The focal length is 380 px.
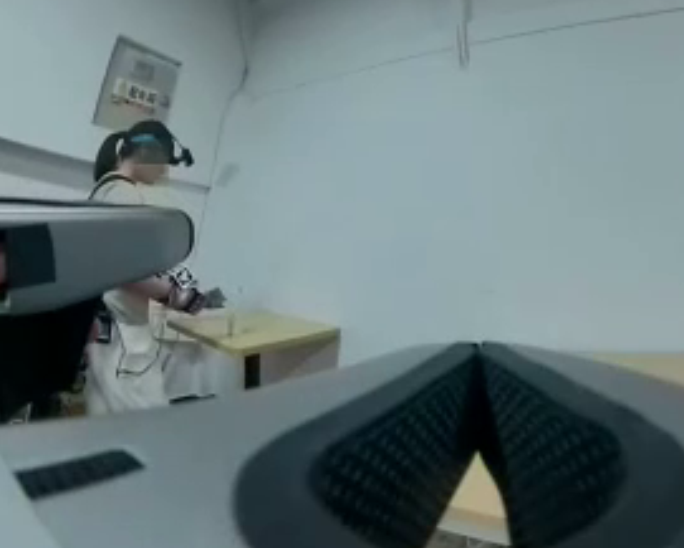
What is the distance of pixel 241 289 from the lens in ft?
7.33

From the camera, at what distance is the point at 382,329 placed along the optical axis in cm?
164.6

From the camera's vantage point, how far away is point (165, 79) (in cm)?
198.3

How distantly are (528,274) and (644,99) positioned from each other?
0.75 metres

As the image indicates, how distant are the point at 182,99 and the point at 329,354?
61.80 inches

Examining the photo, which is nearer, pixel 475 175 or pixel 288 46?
pixel 475 175

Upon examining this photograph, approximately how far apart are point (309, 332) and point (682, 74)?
1773 millimetres

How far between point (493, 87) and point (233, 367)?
1.99 meters

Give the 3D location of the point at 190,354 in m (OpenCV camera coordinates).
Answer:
(-0.884, 0.484, 2.394)

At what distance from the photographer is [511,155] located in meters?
1.24

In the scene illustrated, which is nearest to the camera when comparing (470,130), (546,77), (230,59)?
(546,77)

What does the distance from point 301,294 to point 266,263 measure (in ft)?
0.95

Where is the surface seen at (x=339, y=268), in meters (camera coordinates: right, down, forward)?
(-0.012, -0.021, 1.779)

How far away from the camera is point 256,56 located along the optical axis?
2196 millimetres

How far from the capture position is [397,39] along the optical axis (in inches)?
60.32

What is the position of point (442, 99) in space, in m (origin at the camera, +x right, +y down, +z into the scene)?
(0.383, -0.698, 1.401)

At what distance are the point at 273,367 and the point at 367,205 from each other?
0.98m

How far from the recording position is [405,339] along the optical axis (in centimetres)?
157.8

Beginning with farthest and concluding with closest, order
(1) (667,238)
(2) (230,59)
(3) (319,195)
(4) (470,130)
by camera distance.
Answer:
(2) (230,59) → (3) (319,195) → (4) (470,130) → (1) (667,238)

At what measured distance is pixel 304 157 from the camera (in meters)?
1.91

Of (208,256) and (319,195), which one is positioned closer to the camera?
(319,195)

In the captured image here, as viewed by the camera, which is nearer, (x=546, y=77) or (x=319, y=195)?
(x=546, y=77)

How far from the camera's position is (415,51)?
1.47m
